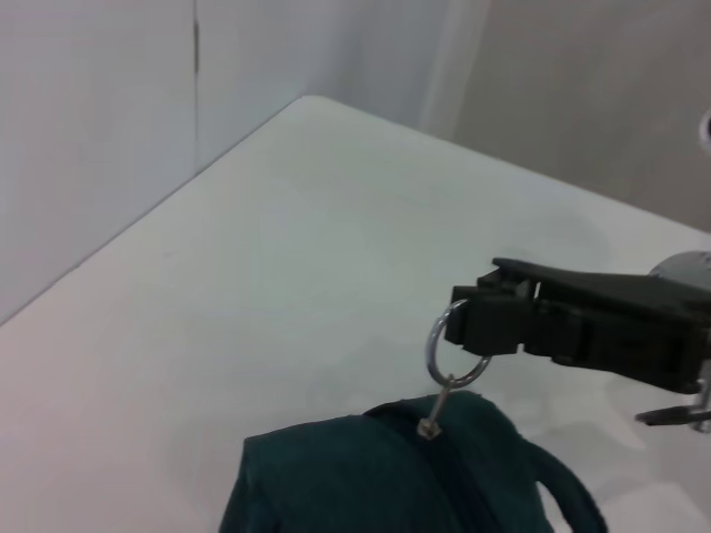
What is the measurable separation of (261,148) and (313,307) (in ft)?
0.760

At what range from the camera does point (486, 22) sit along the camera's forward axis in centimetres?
138.9

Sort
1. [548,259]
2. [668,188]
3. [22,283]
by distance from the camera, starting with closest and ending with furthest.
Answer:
1. [22,283]
2. [548,259]
3. [668,188]

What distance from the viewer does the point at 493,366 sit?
527mm

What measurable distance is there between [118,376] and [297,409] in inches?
4.90

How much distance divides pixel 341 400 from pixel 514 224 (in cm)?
29.1

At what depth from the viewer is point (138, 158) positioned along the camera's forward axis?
21.49 inches

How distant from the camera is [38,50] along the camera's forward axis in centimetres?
40.5

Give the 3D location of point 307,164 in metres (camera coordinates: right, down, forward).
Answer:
(-0.043, -0.108, 0.695)

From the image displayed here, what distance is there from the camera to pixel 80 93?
1.484ft

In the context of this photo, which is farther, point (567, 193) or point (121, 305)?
point (567, 193)

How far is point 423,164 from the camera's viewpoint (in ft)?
2.393

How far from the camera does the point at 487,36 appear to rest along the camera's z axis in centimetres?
140.3

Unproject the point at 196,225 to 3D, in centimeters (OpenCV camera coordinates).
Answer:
(-13.4, -3.9, 59.7)

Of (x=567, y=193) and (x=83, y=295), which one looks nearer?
(x=83, y=295)

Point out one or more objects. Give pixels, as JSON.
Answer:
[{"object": "bag", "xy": [367, 483]}]

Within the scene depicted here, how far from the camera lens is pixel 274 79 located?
702 mm

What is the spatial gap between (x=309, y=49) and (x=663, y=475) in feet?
1.765
